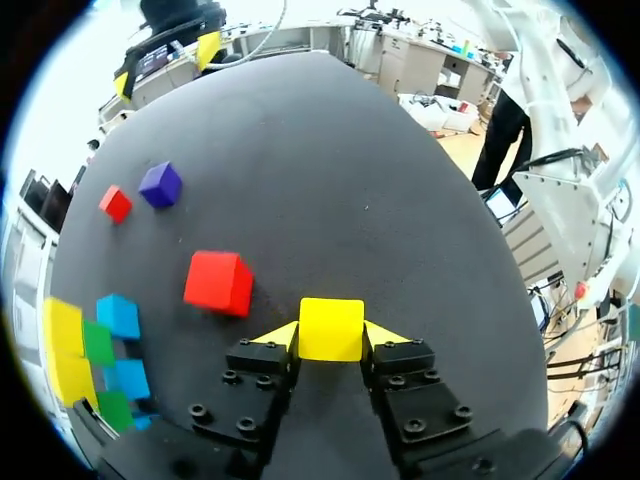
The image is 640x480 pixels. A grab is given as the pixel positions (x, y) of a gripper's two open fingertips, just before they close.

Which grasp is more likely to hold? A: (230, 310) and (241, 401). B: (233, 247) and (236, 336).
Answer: B

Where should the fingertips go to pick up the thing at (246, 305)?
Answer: [[210, 334], [242, 245]]

